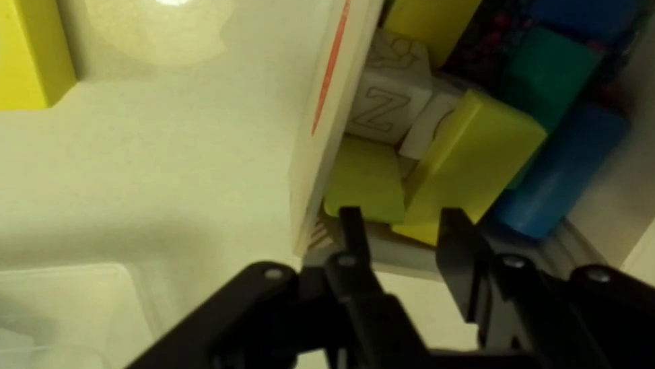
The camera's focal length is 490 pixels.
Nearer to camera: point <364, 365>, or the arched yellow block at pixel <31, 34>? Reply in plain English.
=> Pretty sure it's point <364, 365>.
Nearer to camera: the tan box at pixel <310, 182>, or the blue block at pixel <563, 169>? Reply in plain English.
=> Pretty sure it's the tan box.
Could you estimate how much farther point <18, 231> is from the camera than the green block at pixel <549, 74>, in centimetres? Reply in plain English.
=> Point <18, 231> sits 5.3 cm further back.
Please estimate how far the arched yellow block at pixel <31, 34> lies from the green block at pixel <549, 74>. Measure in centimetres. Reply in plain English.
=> I'd say 18.0 cm.
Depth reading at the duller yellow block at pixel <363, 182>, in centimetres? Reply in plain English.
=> The duller yellow block at pixel <363, 182> sits about 17.9 cm away.
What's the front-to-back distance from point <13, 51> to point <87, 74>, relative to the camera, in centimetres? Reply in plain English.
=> 3.5 cm farther.
